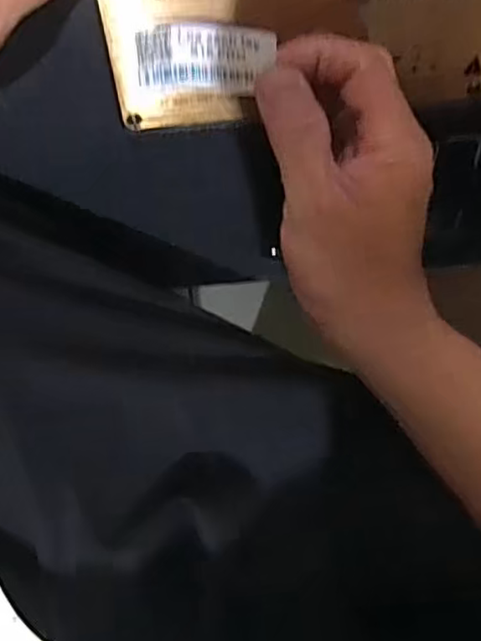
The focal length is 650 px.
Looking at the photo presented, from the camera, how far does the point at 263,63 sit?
0.264 metres

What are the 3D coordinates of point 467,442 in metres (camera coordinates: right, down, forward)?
(0.093, 0.050, 0.271)

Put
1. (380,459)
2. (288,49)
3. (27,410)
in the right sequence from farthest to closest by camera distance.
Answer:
(380,459), (27,410), (288,49)

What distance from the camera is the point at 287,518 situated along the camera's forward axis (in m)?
0.352

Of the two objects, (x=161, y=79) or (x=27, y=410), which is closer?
(x=161, y=79)

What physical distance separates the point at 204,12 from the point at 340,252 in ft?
0.459

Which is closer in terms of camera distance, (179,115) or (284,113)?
(284,113)

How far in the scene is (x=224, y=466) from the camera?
35.1 cm

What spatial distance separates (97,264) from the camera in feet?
1.125

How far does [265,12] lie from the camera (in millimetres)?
309

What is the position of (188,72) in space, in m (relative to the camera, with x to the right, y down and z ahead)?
(-0.022, -0.104, 0.274)

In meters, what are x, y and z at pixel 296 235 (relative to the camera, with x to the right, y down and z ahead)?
(0.023, -0.034, 0.265)

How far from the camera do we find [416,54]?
334 millimetres

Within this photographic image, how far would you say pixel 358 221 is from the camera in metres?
0.259

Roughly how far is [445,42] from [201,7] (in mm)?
123

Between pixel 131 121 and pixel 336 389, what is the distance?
0.184 metres

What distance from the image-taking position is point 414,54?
1.094 ft

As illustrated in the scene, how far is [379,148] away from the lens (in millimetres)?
265

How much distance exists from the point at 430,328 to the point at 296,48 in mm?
126

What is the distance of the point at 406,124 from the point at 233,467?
0.637 feet

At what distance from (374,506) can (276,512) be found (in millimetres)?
52

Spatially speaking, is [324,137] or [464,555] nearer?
[324,137]

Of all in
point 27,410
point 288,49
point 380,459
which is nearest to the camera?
point 288,49
